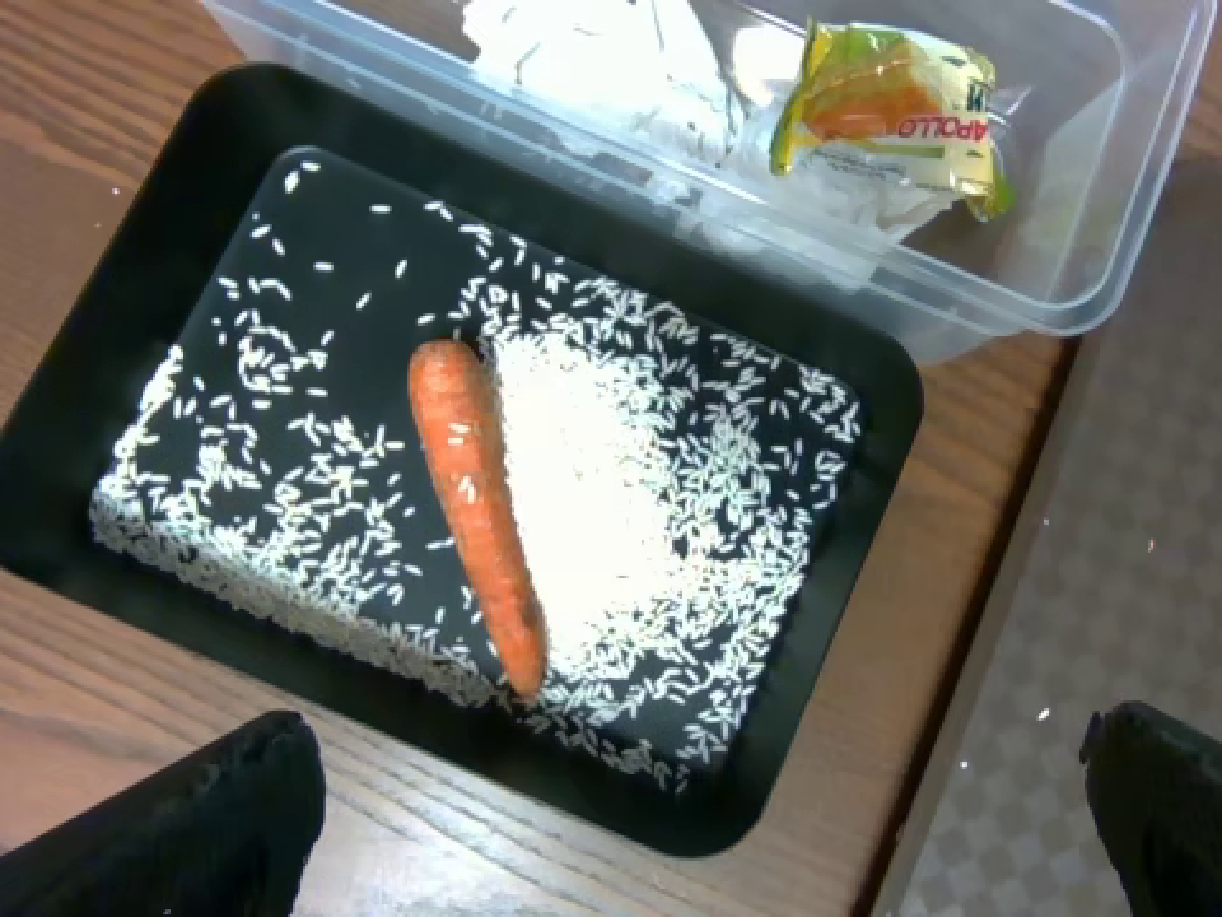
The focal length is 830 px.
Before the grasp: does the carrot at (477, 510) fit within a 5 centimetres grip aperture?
yes

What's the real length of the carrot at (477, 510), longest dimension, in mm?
131 millimetres

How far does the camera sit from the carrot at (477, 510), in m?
0.284 metres

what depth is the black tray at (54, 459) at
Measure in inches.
11.1 inches

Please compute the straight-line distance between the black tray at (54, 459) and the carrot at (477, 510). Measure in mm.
146 millimetres

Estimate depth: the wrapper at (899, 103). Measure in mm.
298 millimetres

